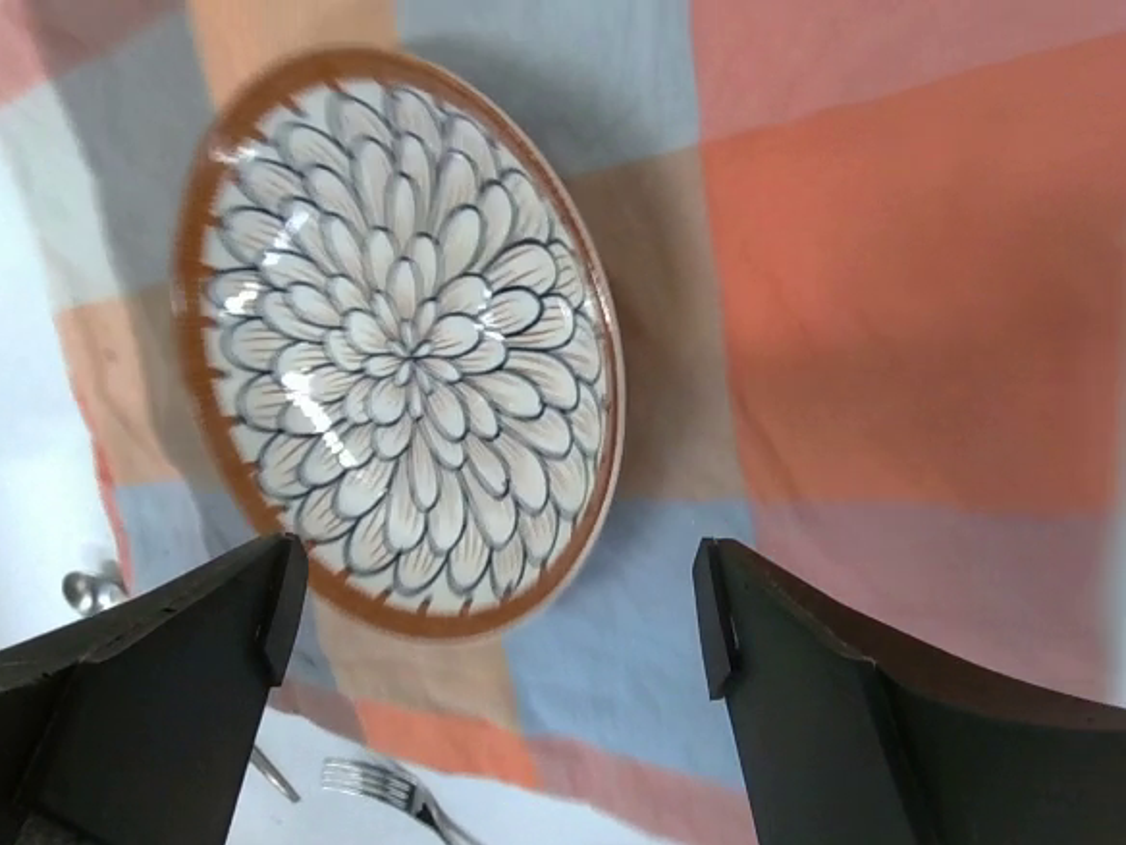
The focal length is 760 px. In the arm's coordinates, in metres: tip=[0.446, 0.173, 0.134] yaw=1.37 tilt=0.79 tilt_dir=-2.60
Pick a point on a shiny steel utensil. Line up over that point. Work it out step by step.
Shiny steel utensil: pixel (382, 780)
Going straight down, the gripper lands at: (702, 431)
Offset right in the image ≈ -0.163 m
Offset up in the image ≈ -0.221 m
Image right, in the arm's axes = (cos(yaw), sin(yaw)) = (cos(1.37), sin(1.37)) = (0.199, 0.980)
Image up, in the arm's axes = (-sin(yaw), cos(yaw)) = (-0.980, 0.199)
Move = offset right * image right + offset up * image up = -0.163 * (0.199, 0.980) + (-0.221) * (-0.980, 0.199) = (0.184, -0.204) m
New position = tip + move = (0.446, 0.173) + (0.184, -0.204) = (0.630, -0.031) m
Distance to move = sqrt(0.184^2 + (-0.204)^2) = 0.275 m
Lined up already (within 0.02 m)? 0.275 >= 0.02, so no
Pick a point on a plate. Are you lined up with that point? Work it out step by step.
Plate: pixel (400, 338)
Going straight down, the gripper lands at: (702, 431)
Offset right in the image ≈ -0.120 m
Offset up in the image ≈ 0.017 m
Image right, in the arm's axes = (cos(yaw), sin(yaw)) = (cos(1.37), sin(1.37)) = (0.199, 0.980)
Image up, in the arm's axes = (-sin(yaw), cos(yaw)) = (-0.980, 0.199)
Move = offset right * image right + offset up * image up = -0.120 * (0.199, 0.980) + 0.017 * (-0.980, 0.199) = (-0.041, -0.114) m
New position = tip + move = (0.446, 0.173) + (-0.041, -0.114) = (0.405, 0.059) m
Distance to move = sqrt((-0.041)^2 + (-0.114)^2) = 0.121 m
Lined up (within 0.02 m)? 0.121 >= 0.02, so no
